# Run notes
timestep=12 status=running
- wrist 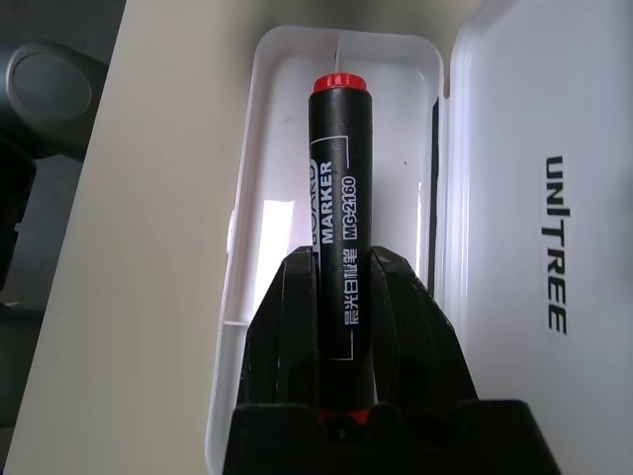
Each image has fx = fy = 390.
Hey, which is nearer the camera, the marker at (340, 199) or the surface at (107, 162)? marker at (340, 199)
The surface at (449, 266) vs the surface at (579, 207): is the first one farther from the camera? yes
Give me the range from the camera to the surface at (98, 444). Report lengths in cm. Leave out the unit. 16.2
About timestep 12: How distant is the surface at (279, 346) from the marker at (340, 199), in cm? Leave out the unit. 4.5
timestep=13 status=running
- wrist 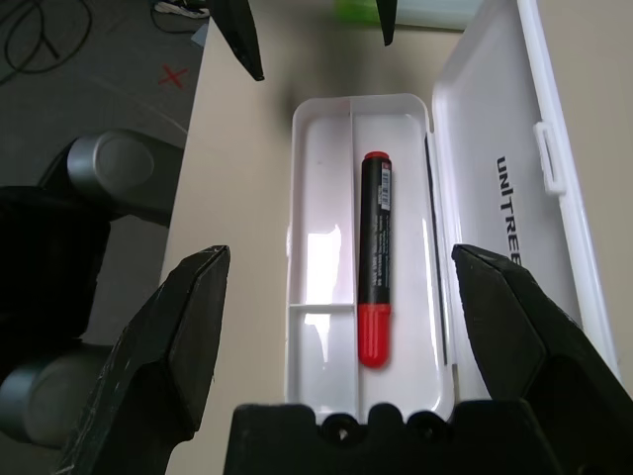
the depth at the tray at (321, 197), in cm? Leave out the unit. 24.5
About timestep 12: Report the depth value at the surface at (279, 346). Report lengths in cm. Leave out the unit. 8.2
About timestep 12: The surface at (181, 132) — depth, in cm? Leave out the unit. 18.5
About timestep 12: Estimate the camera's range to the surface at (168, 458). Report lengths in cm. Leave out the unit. 16.1
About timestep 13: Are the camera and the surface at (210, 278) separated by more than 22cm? no
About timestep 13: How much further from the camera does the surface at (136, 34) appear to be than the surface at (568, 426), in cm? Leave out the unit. 127.5
